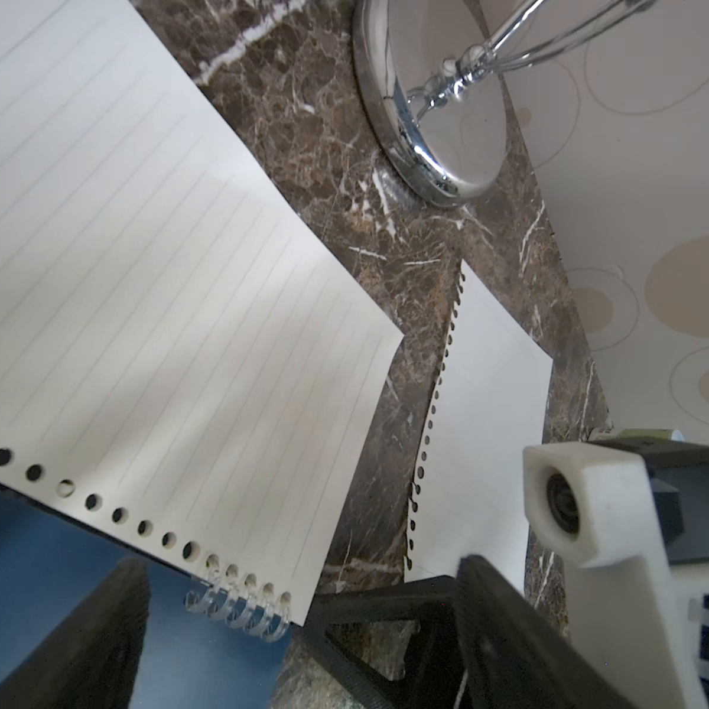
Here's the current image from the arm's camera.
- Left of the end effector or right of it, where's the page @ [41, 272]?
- left
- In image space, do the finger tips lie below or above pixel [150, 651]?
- above
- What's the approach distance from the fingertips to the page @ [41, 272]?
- 6.5 centimeters
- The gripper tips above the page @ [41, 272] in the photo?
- no
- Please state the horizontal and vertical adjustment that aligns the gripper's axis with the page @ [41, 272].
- left 8.4 centimeters and up 5.1 centimeters
